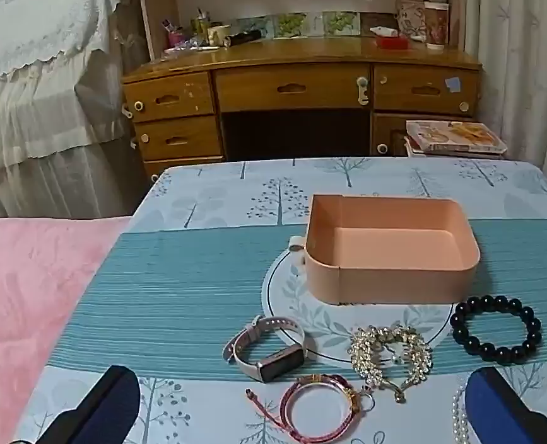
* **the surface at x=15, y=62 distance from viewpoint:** 49.2 inches
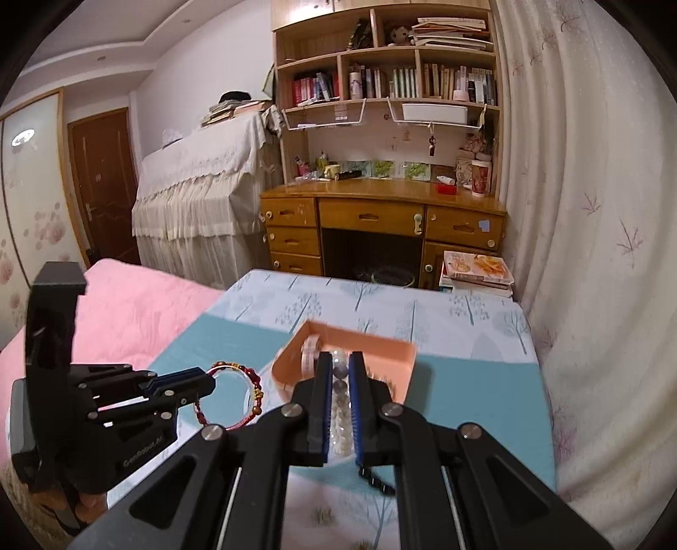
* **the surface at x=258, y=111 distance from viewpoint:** 46.5 inches
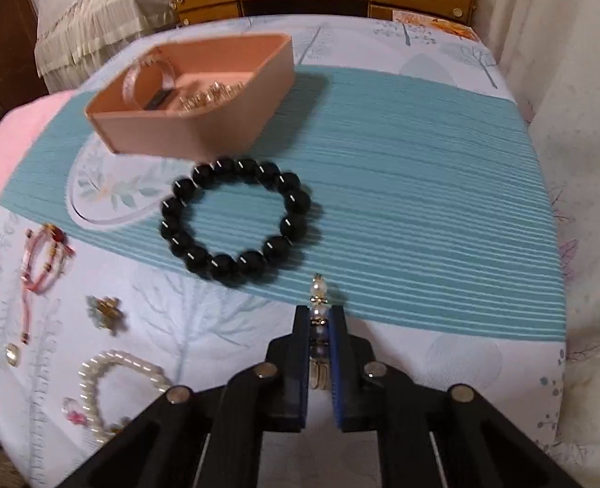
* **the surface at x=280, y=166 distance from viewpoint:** 7.2 inches
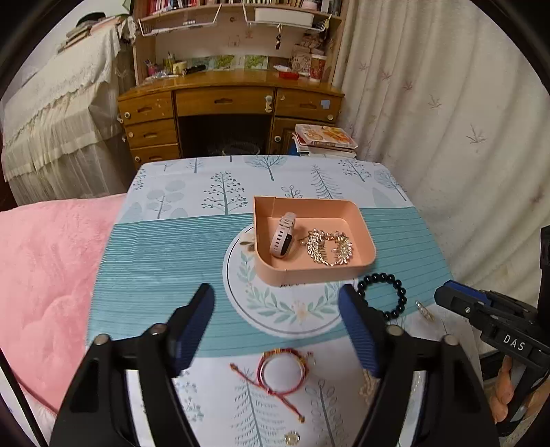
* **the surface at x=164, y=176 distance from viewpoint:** 16.4 inches
